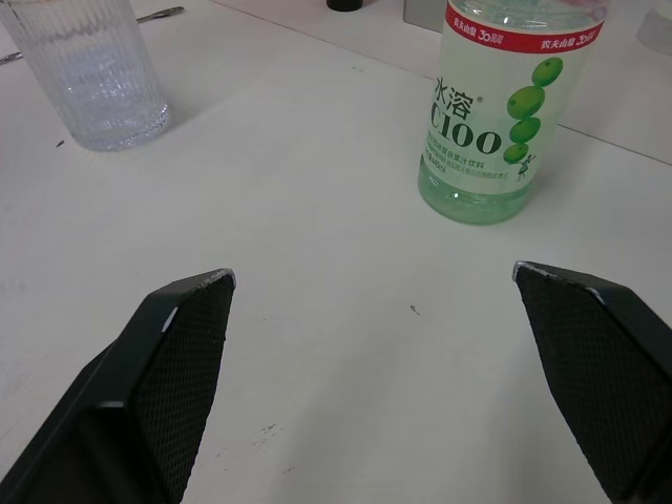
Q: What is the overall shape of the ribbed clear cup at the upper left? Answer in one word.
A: Cylindrical
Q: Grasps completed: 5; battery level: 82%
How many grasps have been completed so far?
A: So far, 5 grasps have been completed.
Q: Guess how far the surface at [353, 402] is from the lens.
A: Roughly 0.161 m
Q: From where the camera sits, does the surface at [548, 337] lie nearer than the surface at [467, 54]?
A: Yep
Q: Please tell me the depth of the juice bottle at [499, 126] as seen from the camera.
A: Roughly 0.181 m
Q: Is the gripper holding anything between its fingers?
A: No, it's empty.
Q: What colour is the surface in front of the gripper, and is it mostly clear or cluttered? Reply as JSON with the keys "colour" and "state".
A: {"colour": "white", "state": "mostly clear"}
